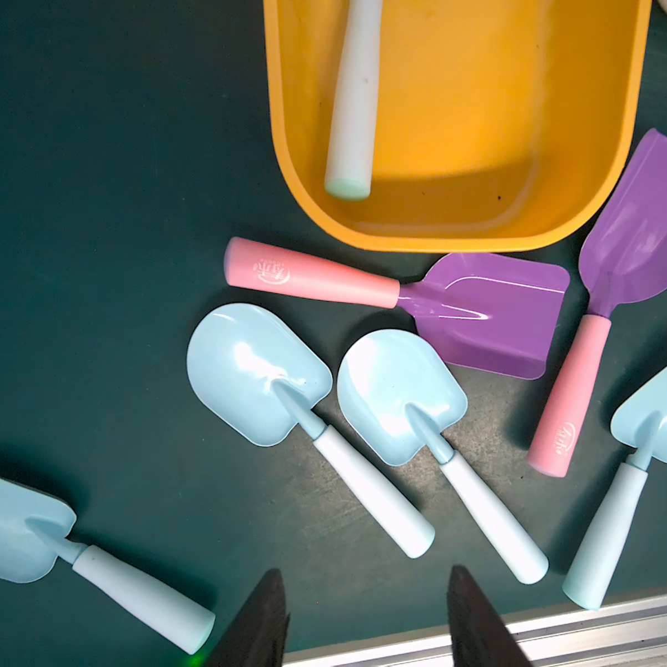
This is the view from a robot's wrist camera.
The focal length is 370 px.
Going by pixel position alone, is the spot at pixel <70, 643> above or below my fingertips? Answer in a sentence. The spot at pixel <70, 643> appears below the fingertips in the picture.
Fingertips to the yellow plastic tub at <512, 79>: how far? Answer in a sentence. The Euclidean distance from the gripper fingertips to the yellow plastic tub is 0.252 metres.
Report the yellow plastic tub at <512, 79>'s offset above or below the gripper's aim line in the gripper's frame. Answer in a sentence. The up/down move of the end effector in its own frame that lines it up with the yellow plastic tub at <512, 79> is 0.122 metres up.
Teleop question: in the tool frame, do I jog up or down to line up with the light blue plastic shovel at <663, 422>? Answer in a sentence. For pointing at the light blue plastic shovel at <663, 422>, the required vertical shift in the gripper frame is down.
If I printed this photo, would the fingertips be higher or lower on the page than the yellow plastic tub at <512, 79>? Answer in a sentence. In the photo, the fingertips appear lower than the yellow plastic tub at <512, 79>.
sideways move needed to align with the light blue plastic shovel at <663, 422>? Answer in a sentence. The sideways correction needed to align the end effector with the light blue plastic shovel at <663, 422> is 0.215 metres to the right.
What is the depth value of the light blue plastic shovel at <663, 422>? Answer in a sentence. Measured from the camera, the light blue plastic shovel at <663, 422> is 0.270 metres away.
